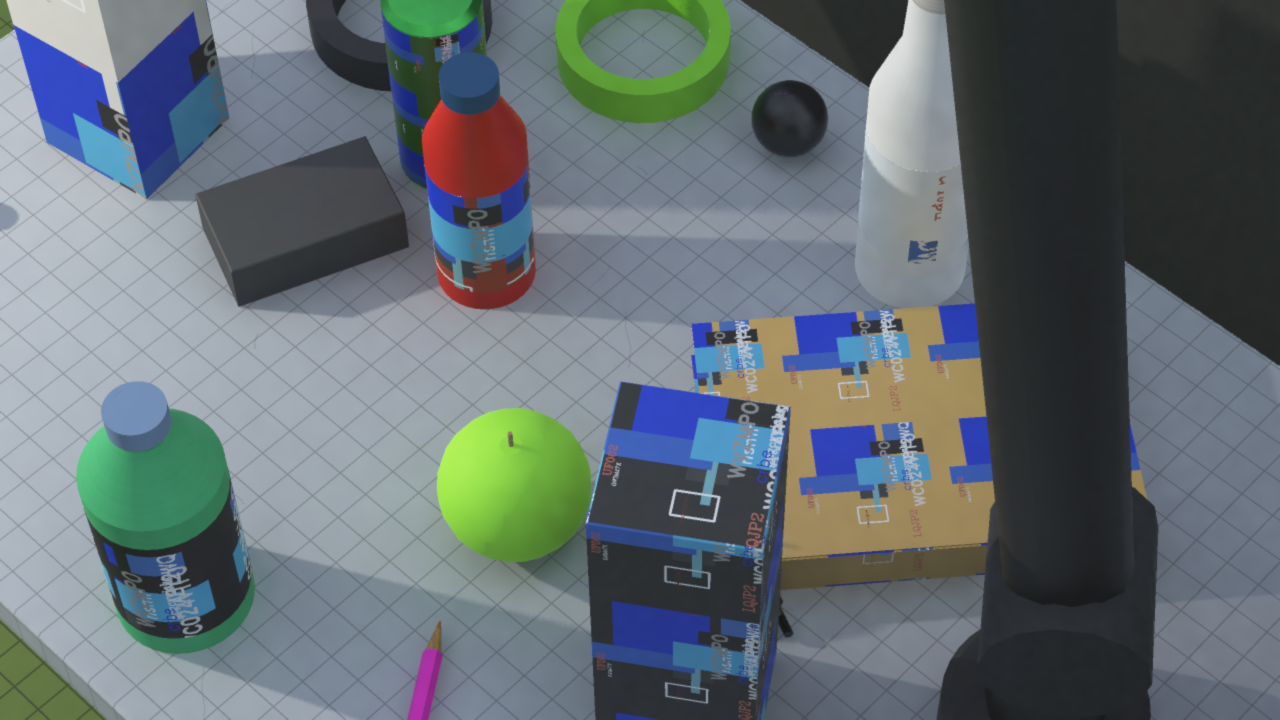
Input: the depth at the bottle located at (165, 522)?
[A] 1.28 m
[B] 0.62 m
[C] 0.30 m
Output: [A] 1.28 m
Input: Say how far the bottle located at (165, 522) is from the ball located at (789, 118).
[A] 0.44 m
[B] 0.28 m
[C] 0.19 m
Output: [A] 0.44 m
Input: Using depth, how far is the point at (1241, 202) from the point at (1026, 235)?
[A] 1.51 m
[B] 0.79 m
[C] 0.22 m
[D] 0.42 m
Output: [B] 0.79 m
Input: Depth order question: does the point at (1108, 689) come after the ball located at (789, 118) going away from the camera?
[A] Yes
[B] No
Output: [B] No
